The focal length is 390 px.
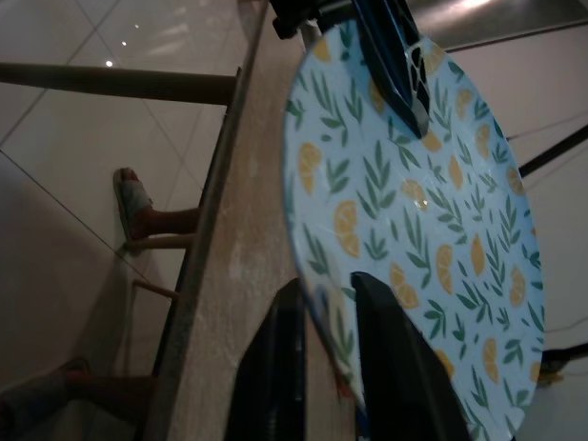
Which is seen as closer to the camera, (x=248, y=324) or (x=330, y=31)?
(x=330, y=31)

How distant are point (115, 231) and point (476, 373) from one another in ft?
3.38

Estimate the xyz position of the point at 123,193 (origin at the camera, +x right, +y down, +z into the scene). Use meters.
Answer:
(-0.461, -0.072, 1.039)

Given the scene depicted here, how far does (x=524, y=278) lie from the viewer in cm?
21.7

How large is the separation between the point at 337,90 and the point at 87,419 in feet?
3.32

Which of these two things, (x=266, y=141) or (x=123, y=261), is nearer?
(x=266, y=141)

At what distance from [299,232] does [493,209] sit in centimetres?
15.2

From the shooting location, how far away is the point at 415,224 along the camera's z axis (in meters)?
0.17

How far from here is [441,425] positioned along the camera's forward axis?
0.06m

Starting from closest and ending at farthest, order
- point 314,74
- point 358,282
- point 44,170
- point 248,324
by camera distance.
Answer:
point 358,282, point 314,74, point 248,324, point 44,170

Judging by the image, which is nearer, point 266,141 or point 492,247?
point 492,247

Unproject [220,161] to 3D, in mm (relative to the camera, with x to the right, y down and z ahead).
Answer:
(-63, -51, 328)

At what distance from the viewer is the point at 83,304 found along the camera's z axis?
911 mm

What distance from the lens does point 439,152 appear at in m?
0.19

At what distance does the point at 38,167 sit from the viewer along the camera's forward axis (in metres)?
0.85

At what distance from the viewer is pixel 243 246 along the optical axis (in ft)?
1.01

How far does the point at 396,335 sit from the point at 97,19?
3.946 ft

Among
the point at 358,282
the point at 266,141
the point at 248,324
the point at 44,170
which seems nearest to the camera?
the point at 358,282

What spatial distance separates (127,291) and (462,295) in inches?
40.76

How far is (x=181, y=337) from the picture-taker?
22.3cm

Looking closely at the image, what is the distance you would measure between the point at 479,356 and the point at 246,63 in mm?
385

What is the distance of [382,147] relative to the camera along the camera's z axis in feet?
0.54

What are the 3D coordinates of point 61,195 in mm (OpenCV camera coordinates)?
(-539, -57, 888)
